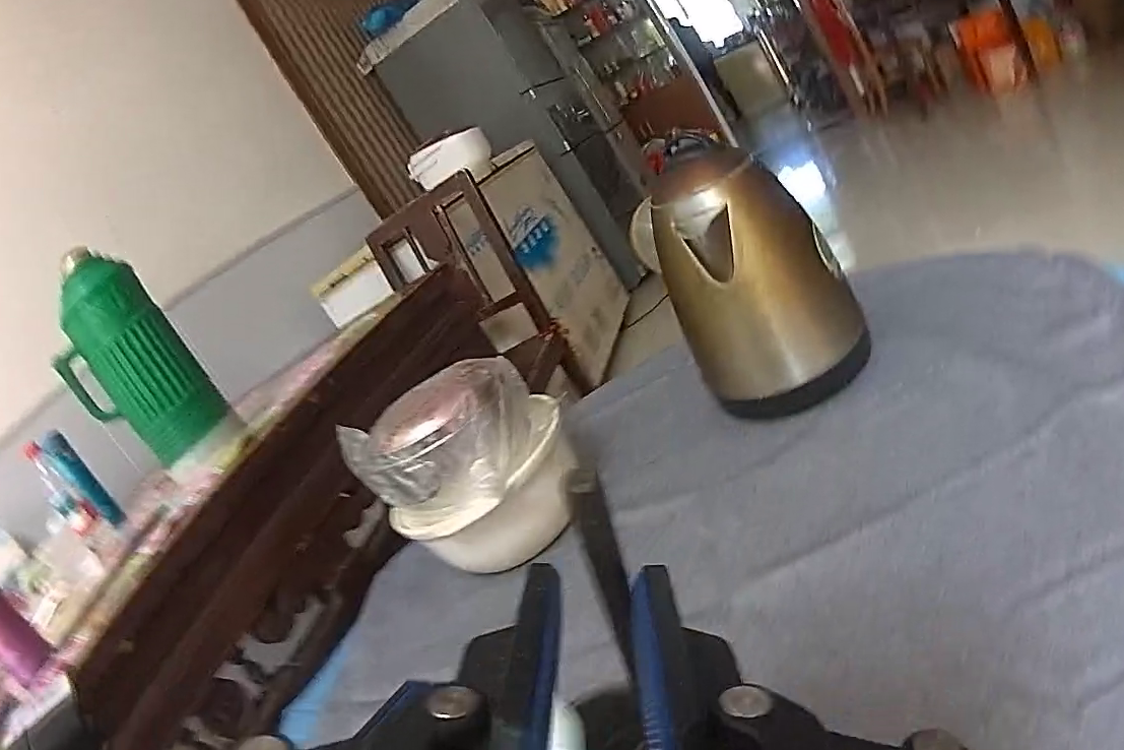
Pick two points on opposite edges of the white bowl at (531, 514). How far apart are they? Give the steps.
True span ≈ 14.8 cm
Edges: (436, 553), (571, 446)
Span in the image = √((571 - 436)² + (553 - 446)²) = 172 px
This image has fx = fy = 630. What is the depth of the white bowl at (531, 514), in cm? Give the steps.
Distance from the camera = focal length × true span / span in the image = 630 × 14.8 / 172 = 54.2 cm
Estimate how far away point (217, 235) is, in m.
1.680
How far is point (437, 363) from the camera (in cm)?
87.7
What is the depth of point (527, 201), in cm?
220.9
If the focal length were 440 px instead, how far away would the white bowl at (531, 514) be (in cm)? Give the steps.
Distance from the camera = focal length × true span / span in the image = 440 × 14.8 / 172 = 37.9 cm
